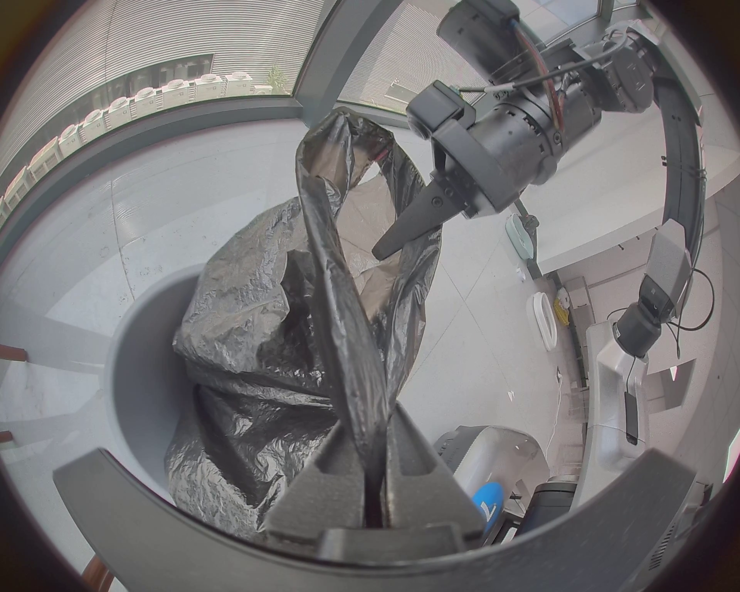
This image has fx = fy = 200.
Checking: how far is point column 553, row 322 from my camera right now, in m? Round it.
About 1.35 metres

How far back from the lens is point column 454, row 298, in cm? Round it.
About 70 centimetres

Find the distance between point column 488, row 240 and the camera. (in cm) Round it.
About 107 centimetres

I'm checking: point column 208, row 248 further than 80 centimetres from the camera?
Nope

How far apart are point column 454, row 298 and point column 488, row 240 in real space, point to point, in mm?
About 639 millimetres

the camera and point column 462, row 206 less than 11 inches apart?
Yep

